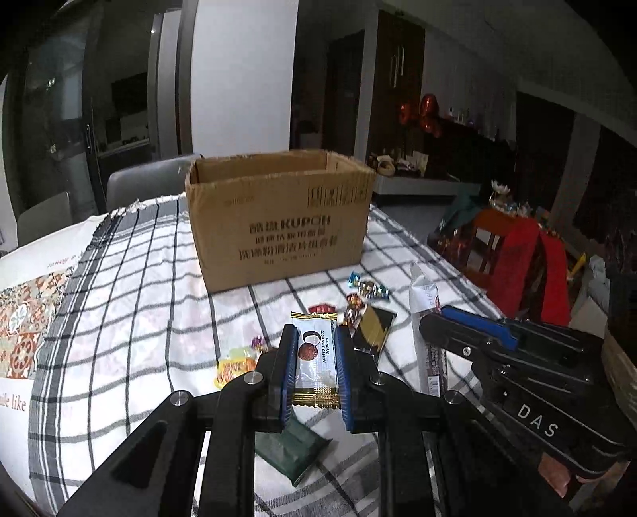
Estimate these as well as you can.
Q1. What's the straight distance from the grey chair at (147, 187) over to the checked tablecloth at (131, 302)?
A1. About 52.1 centimetres

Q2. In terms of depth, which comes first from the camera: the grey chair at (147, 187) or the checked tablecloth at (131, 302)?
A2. The checked tablecloth

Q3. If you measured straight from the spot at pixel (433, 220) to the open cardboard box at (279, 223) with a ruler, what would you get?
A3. About 244.7 centimetres

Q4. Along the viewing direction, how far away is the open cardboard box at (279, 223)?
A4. About 28.3 centimetres

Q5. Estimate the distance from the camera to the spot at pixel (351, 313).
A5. About 28.1 centimetres

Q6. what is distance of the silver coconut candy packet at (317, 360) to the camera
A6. About 10.5 centimetres

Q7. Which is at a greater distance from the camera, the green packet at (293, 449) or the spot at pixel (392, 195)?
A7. The spot at pixel (392, 195)

